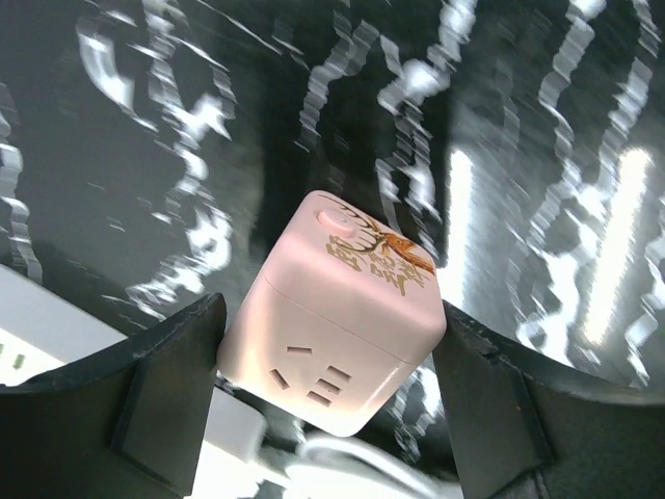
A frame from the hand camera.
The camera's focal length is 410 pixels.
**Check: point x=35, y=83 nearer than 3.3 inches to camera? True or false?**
False.

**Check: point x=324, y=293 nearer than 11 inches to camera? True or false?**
True.

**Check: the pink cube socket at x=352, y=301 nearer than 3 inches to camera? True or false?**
False.

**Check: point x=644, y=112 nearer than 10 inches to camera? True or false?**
True.

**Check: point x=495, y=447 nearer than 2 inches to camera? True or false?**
False.

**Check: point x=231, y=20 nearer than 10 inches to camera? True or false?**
True.

